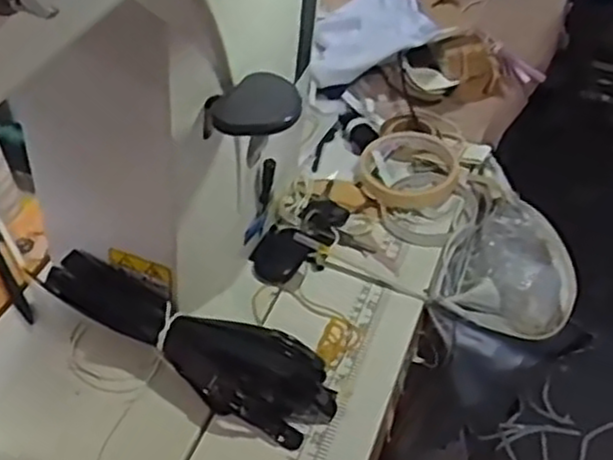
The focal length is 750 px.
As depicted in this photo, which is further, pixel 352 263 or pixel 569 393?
pixel 569 393

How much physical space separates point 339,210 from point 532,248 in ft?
0.589

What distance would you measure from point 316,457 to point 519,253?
281 mm

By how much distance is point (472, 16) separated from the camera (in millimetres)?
868

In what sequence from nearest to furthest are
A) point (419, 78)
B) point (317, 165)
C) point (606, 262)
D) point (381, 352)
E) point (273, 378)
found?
point (273, 378), point (381, 352), point (317, 165), point (419, 78), point (606, 262)

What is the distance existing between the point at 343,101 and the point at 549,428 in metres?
0.825

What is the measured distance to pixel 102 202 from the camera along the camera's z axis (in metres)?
0.513

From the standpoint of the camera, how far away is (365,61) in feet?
2.539

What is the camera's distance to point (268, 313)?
590 millimetres

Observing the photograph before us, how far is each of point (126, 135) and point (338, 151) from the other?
11.50 inches

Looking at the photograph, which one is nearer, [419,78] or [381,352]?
[381,352]

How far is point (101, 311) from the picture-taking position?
543 millimetres

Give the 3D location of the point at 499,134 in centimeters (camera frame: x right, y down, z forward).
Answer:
(20.8, -10.3, 80.4)

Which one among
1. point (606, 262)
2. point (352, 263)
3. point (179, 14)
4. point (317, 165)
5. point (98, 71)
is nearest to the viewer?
point (179, 14)

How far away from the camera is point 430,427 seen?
0.699 meters

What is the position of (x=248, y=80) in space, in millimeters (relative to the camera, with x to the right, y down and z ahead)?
(-35, -91, 457)

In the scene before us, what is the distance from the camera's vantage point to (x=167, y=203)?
49.8 cm

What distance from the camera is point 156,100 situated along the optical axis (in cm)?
43.5

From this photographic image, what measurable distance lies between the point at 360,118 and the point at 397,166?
0.206ft

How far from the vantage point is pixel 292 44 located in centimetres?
54.5

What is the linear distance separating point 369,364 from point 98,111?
0.260 m

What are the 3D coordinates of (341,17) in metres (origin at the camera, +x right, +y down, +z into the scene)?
(0.038, -0.229, 0.808)

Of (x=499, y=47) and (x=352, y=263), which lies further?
(x=499, y=47)
